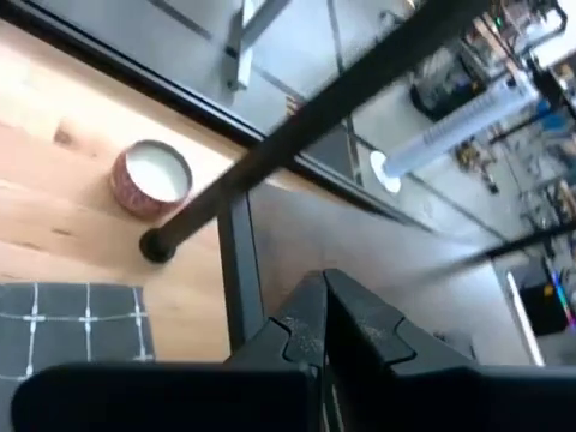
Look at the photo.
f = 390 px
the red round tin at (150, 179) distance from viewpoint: 30.4 centimetres
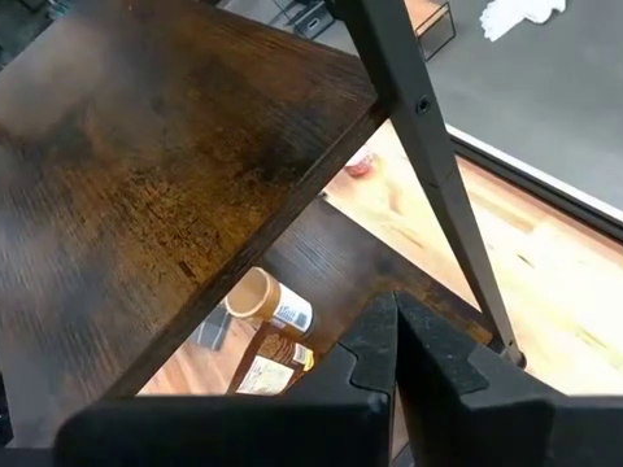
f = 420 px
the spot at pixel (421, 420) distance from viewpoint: 7.5 centimetres
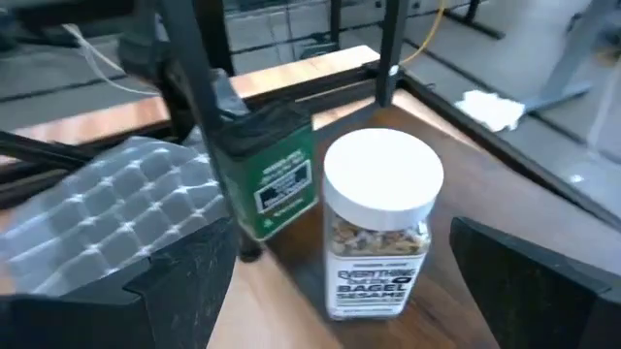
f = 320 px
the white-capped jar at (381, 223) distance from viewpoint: 11.1 centimetres
